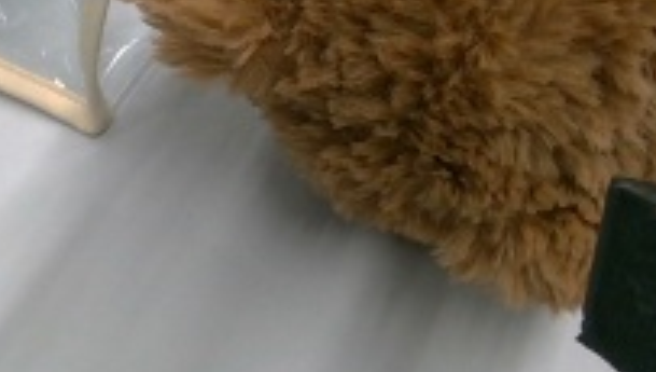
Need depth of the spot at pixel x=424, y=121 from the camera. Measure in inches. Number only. 5.0
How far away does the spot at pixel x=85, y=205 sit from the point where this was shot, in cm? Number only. 22.3
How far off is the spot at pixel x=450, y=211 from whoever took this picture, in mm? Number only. 145
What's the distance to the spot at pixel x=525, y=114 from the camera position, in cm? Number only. 12.3
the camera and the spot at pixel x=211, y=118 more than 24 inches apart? nope
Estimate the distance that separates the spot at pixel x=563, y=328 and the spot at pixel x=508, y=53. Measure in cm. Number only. 12.5
